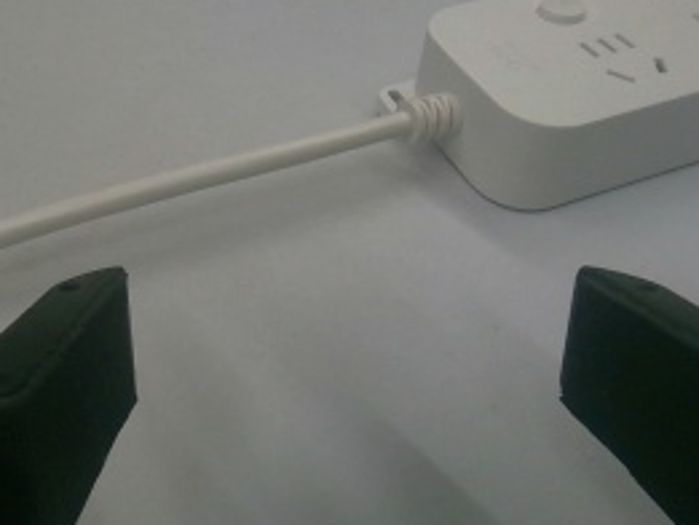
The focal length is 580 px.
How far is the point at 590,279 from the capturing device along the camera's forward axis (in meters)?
0.094

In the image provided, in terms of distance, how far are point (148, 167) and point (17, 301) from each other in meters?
0.060

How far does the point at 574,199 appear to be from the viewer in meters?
0.179

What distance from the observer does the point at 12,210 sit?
0.168 m

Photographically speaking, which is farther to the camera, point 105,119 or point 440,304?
point 105,119

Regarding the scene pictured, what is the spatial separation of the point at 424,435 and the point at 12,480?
0.300 feet

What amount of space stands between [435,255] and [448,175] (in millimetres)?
34

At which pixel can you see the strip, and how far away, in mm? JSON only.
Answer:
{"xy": [657, 62], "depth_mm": 173}

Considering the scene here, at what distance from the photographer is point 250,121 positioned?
7.86 inches

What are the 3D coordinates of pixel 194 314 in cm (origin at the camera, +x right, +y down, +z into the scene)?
(-4.1, 1.4, 14.8)

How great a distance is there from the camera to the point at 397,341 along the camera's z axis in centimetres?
14.7

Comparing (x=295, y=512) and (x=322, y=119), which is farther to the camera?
(x=322, y=119)

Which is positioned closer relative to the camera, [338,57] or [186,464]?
[186,464]

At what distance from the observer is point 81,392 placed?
72 millimetres

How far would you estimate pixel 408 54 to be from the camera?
0.752 ft

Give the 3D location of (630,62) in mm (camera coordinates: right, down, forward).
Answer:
(78, -56, 172)

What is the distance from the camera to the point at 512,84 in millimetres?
165
